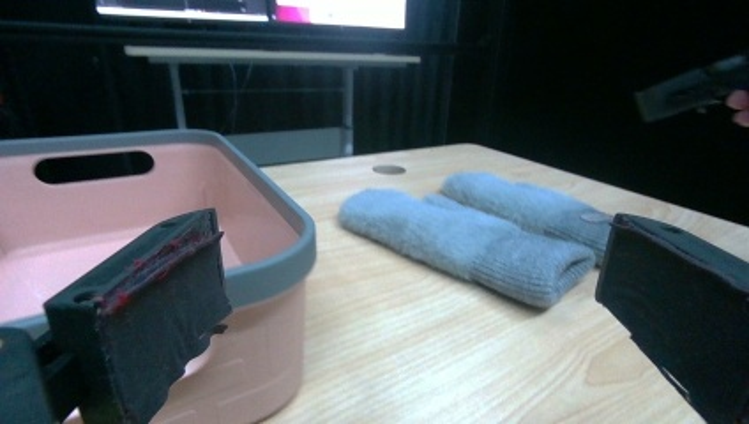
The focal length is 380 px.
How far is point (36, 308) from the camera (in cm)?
24.8
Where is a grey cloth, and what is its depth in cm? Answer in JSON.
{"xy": [529, 265], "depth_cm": 26.6}
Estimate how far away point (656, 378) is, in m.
0.213
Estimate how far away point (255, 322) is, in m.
0.152
